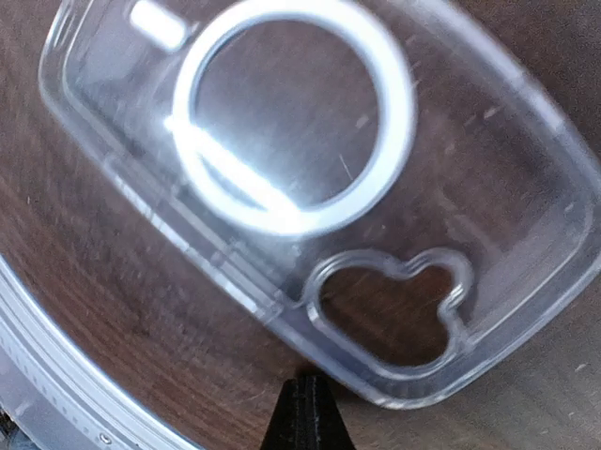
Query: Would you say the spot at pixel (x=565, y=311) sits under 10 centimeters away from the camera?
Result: Yes.
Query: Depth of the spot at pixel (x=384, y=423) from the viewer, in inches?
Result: Depth: 3.6 inches.
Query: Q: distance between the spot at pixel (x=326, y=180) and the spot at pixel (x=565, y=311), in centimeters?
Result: I'd say 7.5 centimeters.
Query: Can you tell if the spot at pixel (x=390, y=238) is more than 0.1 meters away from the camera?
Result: No.
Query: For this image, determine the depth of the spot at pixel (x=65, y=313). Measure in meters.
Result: Depth: 0.115 meters.
